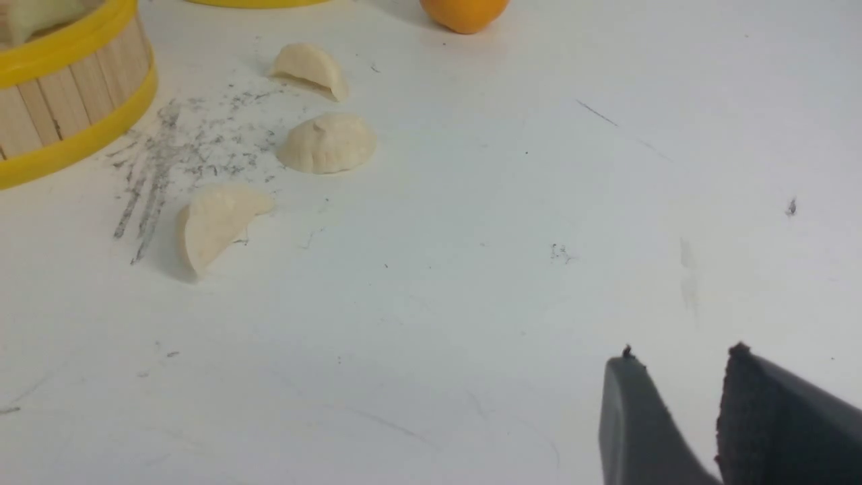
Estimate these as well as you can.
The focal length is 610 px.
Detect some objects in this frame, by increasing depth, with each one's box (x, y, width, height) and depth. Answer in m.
- white dumpling: [178, 184, 97, 92], 0.291 m
- yellow bamboo steamer basket: [0, 0, 157, 189], 0.325 m
- white dumpling: [277, 113, 99, 61], 0.349 m
- white dumpling: [270, 43, 79, 59], 0.410 m

